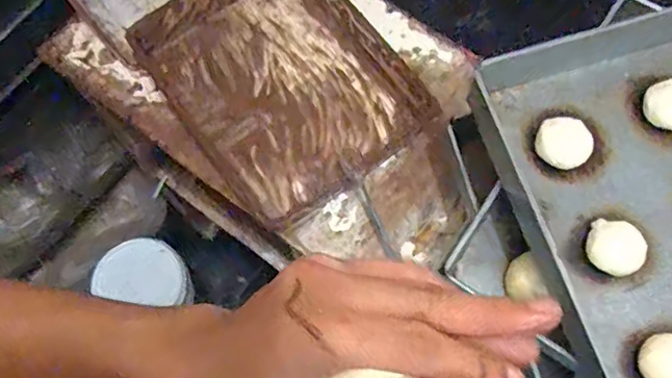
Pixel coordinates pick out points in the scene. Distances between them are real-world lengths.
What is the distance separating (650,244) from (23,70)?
100.0cm

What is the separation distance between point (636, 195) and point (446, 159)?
10.12 inches

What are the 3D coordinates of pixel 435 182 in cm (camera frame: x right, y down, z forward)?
(13.7, -0.8, 80.3)

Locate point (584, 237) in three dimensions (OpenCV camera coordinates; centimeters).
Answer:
(24.7, 4.9, 58.0)

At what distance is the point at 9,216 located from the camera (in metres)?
1.393

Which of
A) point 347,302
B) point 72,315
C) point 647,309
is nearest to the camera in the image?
point 347,302

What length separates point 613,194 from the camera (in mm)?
603

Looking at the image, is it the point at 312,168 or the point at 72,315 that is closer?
the point at 72,315

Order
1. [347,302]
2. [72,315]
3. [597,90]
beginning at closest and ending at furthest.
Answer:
[347,302] → [72,315] → [597,90]

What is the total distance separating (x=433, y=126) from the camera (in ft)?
2.646

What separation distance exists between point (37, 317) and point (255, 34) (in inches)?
25.80

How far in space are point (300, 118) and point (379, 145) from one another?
119 mm

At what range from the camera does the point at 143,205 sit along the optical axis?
1.581 m

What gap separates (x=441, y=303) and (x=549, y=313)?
0.043m

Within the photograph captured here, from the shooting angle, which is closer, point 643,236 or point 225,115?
point 643,236

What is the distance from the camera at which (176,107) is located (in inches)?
33.23

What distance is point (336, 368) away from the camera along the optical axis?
8.89 inches

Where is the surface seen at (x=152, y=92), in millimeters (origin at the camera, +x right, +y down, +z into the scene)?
(-270, -141, 860)

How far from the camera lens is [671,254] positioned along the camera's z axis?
56.9 cm

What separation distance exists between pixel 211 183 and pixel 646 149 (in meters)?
0.533

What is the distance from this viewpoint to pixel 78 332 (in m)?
0.298

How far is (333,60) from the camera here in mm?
893

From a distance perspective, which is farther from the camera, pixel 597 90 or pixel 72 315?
pixel 597 90
